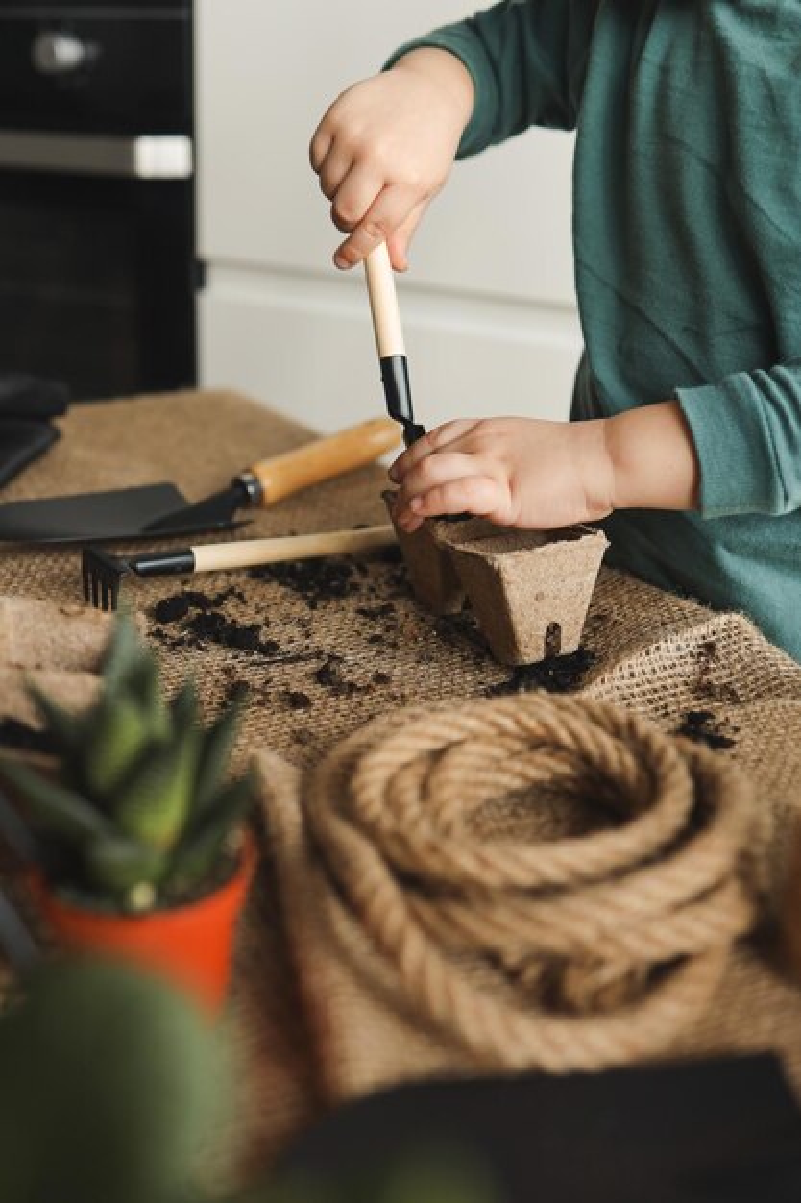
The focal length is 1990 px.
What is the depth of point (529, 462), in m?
0.920
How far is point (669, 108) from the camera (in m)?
1.041
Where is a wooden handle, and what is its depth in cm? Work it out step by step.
Location: (289, 548)
Edges: (194, 560), (394, 535)
Apparent size = √((394 - 194)² + (560 - 535)²) = 202 px
Real size ≈ 10.5 cm
Depth = focal length × real size / apparent size = 1990 × 10.5 / 202 = 103.4 cm
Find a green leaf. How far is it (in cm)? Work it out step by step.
Location: (216, 758)
Edges: (194, 821), (237, 698)
Apparent size = √((237 - 194)² + (821 - 698)²) = 130 px
Real size ≈ 4.4 cm
Depth = focal length × real size / apparent size = 1990 × 4.4 / 130 = 67.4 cm
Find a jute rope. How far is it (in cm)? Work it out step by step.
Location: (529, 894)
Edges: (310, 786), (728, 944)
Apparent size = √((728 - 310)² + (944 - 786)²) = 447 px
Real size ≈ 15.3 cm
Depth = focal length × real size / apparent size = 1990 × 15.3 / 447 = 68.1 cm
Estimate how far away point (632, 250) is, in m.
1.076
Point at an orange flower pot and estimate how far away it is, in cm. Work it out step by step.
Location: (162, 932)
Edges: (47, 925), (233, 938)
Apparent size = √((233 - 47)² + (938 - 925)²) = 186 px
Real size ≈ 6.0 cm
Depth = focal length × real size / apparent size = 1990 × 6.0 / 186 = 64.2 cm
